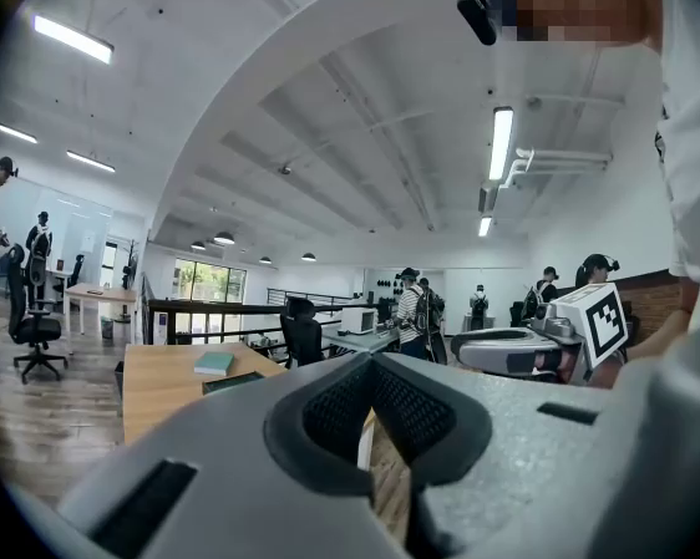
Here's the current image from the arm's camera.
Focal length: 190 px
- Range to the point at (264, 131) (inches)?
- 96.5 inches
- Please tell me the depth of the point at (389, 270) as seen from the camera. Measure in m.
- 6.069 metres
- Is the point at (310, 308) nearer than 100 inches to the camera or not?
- yep
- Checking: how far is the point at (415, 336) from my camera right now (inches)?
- 82.9 inches
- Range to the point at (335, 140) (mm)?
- 2460 millimetres
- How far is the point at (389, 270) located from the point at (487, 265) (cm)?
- 308.4 centimetres
